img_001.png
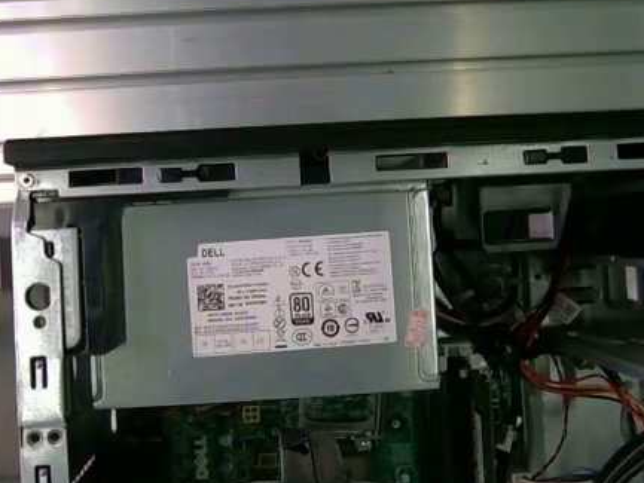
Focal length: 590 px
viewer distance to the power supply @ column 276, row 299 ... 22.3 cm
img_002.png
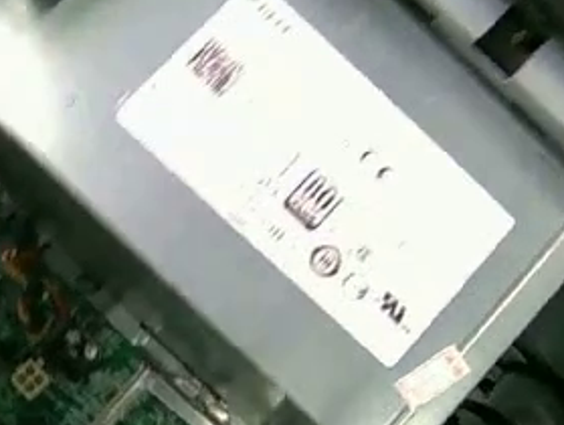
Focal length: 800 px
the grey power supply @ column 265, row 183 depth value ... 16.9 cm
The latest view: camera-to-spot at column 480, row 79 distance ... 18.3 cm
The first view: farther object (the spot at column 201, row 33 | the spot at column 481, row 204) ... The spot at column 201, row 33
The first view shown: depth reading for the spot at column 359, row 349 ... 22.7 cm
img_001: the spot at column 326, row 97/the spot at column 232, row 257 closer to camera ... The spot at column 232, row 257
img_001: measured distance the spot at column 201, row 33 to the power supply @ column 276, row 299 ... 23.0 cm
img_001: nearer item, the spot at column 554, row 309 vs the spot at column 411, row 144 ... The spot at column 411, row 144
